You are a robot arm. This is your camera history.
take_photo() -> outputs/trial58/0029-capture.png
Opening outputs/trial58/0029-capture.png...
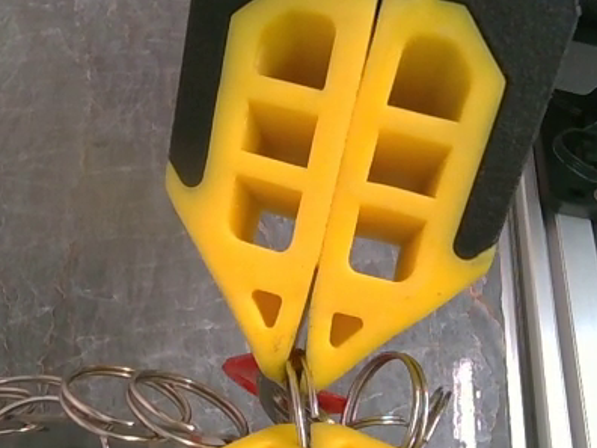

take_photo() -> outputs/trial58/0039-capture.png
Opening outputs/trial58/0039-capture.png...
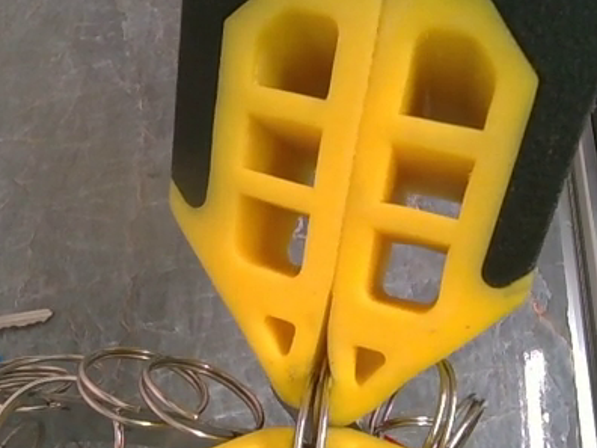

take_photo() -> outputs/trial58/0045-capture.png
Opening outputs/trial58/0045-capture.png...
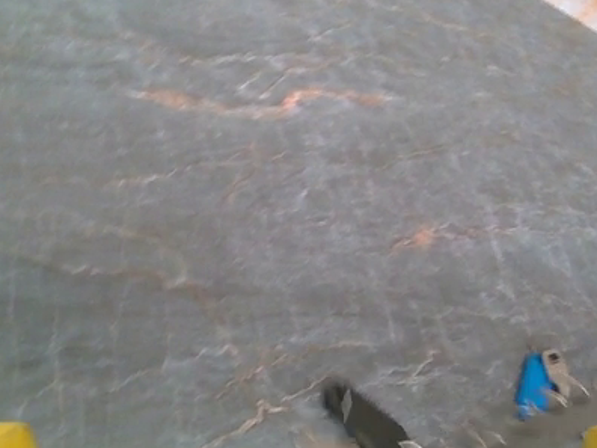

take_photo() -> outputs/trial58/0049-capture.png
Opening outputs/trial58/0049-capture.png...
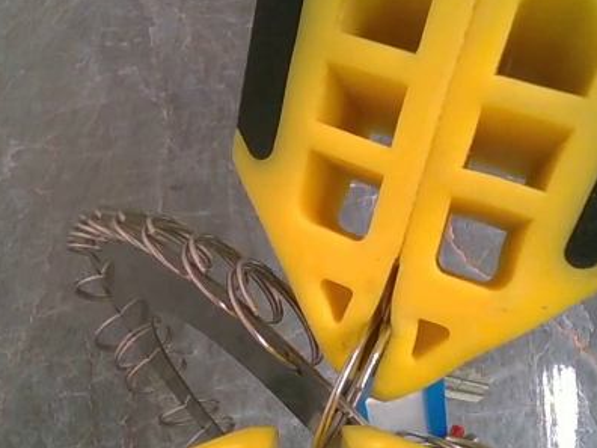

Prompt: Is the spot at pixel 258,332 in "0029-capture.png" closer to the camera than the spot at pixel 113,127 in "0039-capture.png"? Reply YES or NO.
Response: YES.

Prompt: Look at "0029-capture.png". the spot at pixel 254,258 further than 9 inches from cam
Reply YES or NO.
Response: NO.

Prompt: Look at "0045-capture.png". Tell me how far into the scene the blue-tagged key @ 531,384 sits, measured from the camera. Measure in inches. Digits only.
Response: 13.3

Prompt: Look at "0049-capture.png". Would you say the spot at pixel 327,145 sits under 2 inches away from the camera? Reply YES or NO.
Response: NO.

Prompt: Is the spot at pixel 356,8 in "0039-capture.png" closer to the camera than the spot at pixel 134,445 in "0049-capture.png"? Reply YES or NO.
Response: YES.

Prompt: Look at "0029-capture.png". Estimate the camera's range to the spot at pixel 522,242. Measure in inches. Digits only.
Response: 13.1

